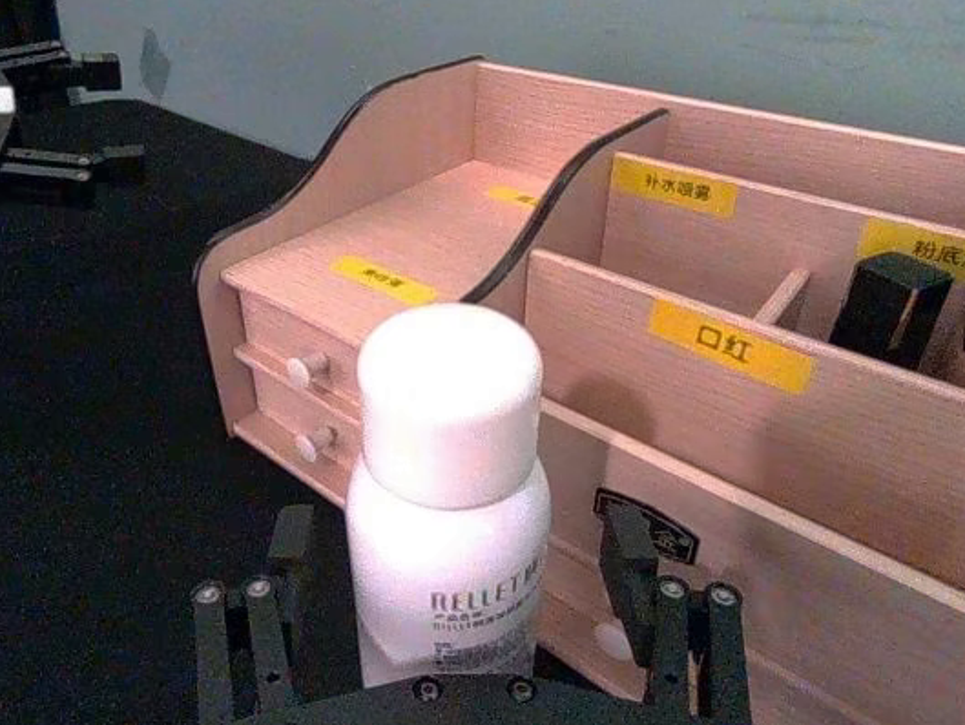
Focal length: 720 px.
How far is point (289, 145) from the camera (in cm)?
66.5
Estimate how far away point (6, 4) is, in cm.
82.9
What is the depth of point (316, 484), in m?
0.295
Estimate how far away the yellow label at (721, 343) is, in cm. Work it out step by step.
Real size ≈ 4.9 cm
Edges: (651, 316), (809, 378)
Size in pixels = √((809 − 651)² + (378 − 316)²) = 170 px
Depth = focal length × real size / size in pixels = 720 × 4.9 / 170 = 20.8 cm
